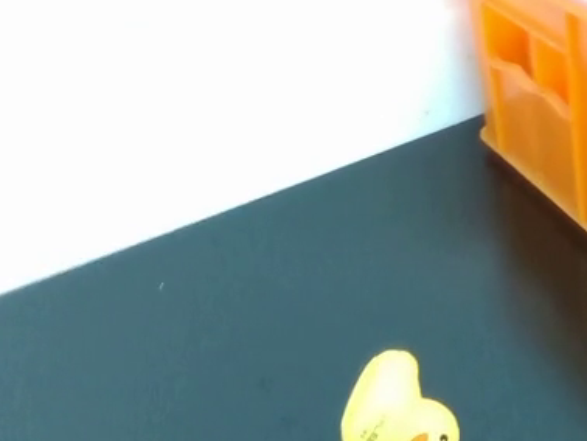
the spot at pixel column 354, row 270–the yellow duck at pixel column 398, row 415 distance (mm):
146
the yellow duck at pixel column 398, row 415 depth (mm):
382
camera-to-spot at pixel column 345, row 236 distance (mm):
544
farthest of the spot at pixel column 477, row 376 and the spot at pixel column 100, row 33:
spot at pixel column 100, row 33
viewer distance to the spot at pixel column 343, row 156 (mm):
598
the spot at pixel column 354, row 270 depth (from camera) (mm):
518
est. distance the spot at pixel column 443, row 0 to the spot at pixel column 343, row 156 (mm):
115
